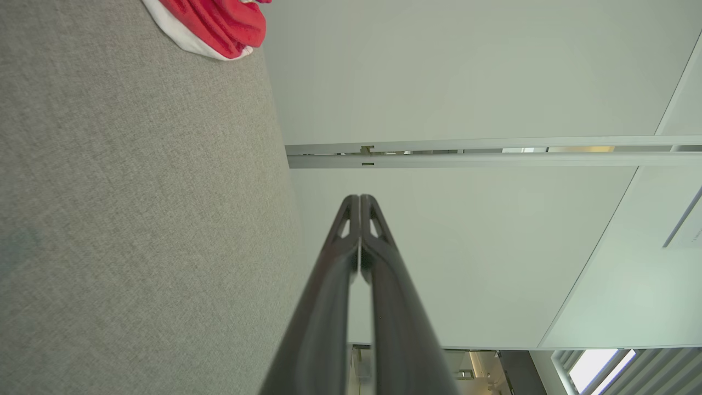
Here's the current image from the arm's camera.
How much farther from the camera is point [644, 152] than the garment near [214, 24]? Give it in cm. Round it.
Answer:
About 47 cm.
